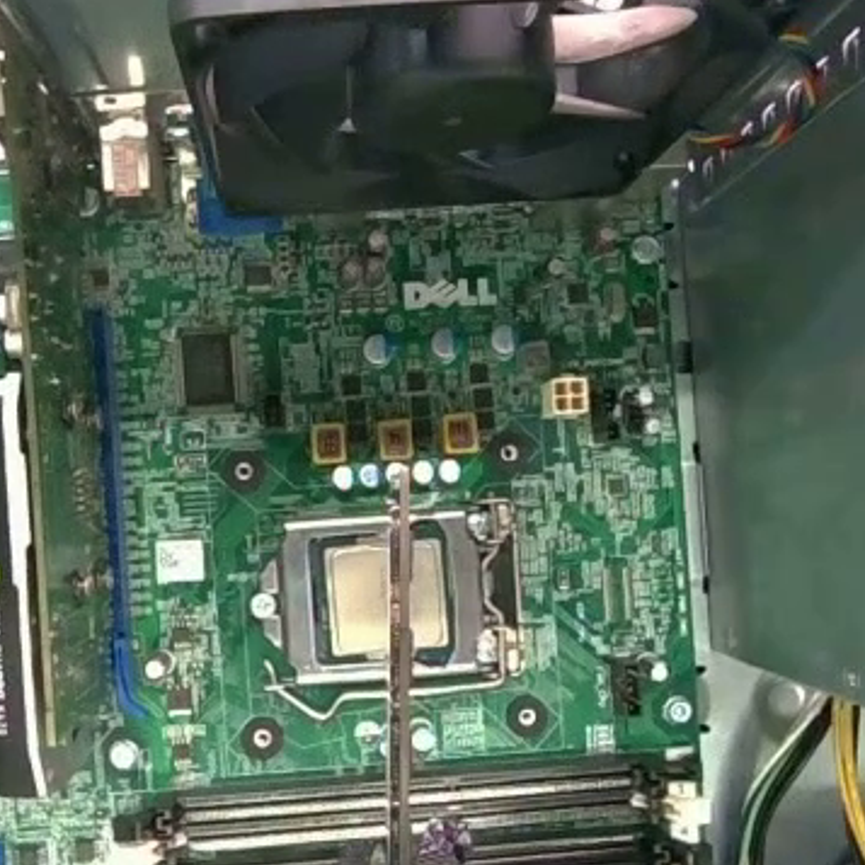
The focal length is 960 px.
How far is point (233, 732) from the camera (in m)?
0.271
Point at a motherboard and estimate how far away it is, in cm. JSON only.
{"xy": [117, 432], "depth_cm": 26.8}
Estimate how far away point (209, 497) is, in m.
0.271
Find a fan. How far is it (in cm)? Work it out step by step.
Position in the image: (500, 78)
Edges: (203, 130), (767, 23)
Size in pixels = √((767 - 203)² + (130 - 23)²) = 574 px
True size ≈ 9.7 cm
Distance from the camera = focal length · true size / size in pixels = 960 · 9.7 / 574 = 16.2 cm
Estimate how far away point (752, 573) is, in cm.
25.6
